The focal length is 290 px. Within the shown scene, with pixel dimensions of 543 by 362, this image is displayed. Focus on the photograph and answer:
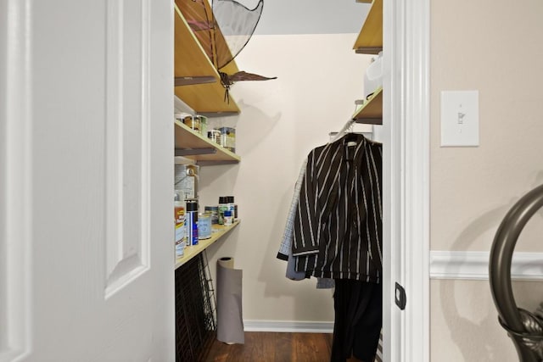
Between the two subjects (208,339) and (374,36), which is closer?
(374,36)

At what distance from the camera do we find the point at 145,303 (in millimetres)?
552

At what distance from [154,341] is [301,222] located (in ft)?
3.27

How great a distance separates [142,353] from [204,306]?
1576 millimetres

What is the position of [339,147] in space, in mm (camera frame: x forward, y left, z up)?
(1549, -363, 180)

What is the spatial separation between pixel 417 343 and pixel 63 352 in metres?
0.63

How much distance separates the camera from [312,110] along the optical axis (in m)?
2.16

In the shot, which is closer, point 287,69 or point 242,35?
point 242,35

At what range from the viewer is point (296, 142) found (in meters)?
2.16

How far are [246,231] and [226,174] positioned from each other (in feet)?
1.48

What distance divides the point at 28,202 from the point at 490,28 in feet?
2.84

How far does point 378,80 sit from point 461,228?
0.86m

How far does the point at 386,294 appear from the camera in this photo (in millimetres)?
725

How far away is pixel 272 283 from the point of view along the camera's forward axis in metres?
2.16

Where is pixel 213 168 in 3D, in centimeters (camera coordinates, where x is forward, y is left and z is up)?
(219, 44, 10)

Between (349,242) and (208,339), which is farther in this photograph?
(208,339)

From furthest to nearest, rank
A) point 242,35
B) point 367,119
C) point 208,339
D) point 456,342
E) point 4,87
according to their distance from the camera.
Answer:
point 208,339 > point 367,119 > point 242,35 > point 456,342 > point 4,87

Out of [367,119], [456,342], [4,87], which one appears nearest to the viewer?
[4,87]

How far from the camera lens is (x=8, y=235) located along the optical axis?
277mm

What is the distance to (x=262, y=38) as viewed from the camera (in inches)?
85.8

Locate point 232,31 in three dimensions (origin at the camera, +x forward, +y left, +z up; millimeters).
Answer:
(1319, 175, 676)

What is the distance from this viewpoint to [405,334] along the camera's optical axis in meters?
0.63

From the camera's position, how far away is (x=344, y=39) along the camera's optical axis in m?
2.14
